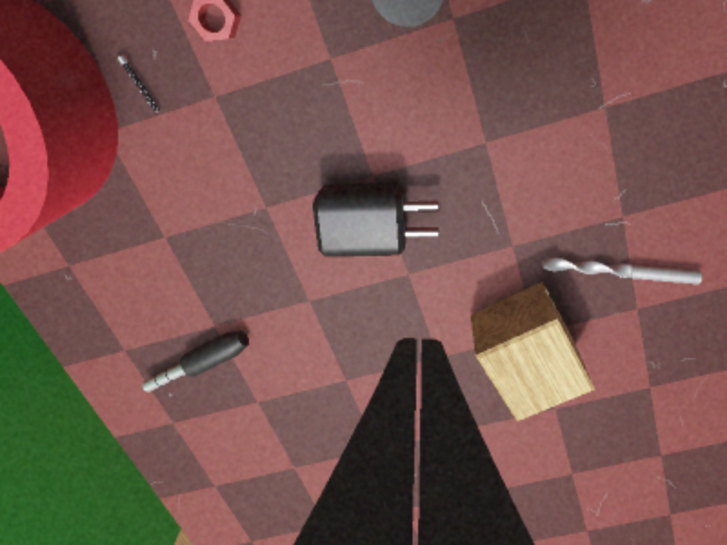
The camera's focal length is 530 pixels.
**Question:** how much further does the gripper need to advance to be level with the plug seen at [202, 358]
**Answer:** roughly 0.123 m

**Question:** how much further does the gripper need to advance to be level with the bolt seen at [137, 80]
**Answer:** roughly 0.134 m

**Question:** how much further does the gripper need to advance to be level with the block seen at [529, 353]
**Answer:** roughly 0.099 m

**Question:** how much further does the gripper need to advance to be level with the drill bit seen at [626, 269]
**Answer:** roughly 0.131 m

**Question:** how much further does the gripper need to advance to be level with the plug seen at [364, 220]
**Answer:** roughly 0.112 m

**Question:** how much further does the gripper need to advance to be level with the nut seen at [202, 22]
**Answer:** roughly 0.132 m

